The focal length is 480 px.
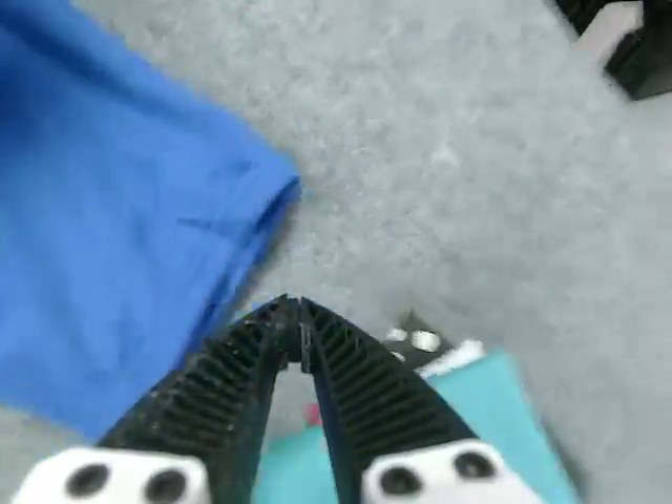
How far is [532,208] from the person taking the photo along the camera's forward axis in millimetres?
280

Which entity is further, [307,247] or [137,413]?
[307,247]

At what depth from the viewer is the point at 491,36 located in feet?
0.88

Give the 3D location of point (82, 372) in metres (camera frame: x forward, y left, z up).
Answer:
(0.216, 0.112, -0.057)

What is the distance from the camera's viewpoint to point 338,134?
0.807 ft

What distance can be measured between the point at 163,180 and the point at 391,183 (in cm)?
11.5

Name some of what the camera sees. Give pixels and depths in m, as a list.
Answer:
- teal shirt [494,421]: 0.228 m
- blue shirt [117,232]: 0.218 m

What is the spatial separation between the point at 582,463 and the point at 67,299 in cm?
30.6

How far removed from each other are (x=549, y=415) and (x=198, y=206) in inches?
9.34

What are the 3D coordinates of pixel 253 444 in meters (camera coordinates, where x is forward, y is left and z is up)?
(0.097, 0.016, -0.041)

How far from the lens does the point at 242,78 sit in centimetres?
23.2

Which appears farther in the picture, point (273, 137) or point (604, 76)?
point (604, 76)

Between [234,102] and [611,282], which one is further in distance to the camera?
[611,282]

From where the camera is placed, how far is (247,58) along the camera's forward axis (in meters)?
0.23

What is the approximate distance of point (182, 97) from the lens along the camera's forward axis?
0.22m

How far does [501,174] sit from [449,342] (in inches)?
3.95

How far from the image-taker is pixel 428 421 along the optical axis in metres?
0.09

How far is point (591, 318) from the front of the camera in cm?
29.4
